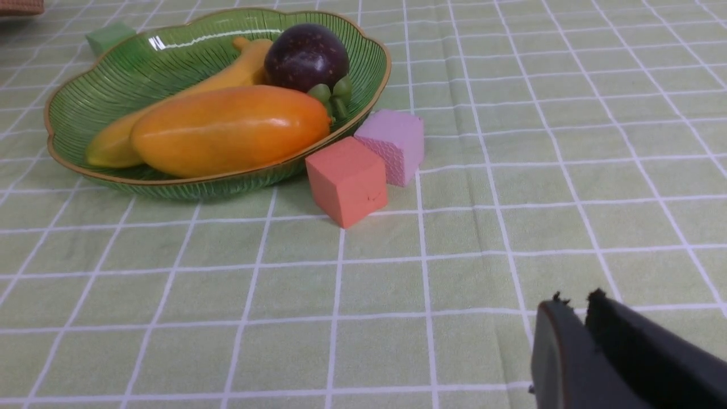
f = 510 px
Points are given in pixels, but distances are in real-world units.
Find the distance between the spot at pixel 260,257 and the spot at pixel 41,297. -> 0.124 m.
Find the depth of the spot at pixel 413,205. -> 0.324 m.
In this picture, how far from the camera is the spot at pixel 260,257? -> 0.302 m.
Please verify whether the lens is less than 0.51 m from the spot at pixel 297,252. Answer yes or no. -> Yes.
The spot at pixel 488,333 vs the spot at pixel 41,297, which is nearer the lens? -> The spot at pixel 488,333.
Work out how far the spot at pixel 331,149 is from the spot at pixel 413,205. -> 0.062 m.
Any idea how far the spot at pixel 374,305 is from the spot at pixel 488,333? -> 0.059 m.
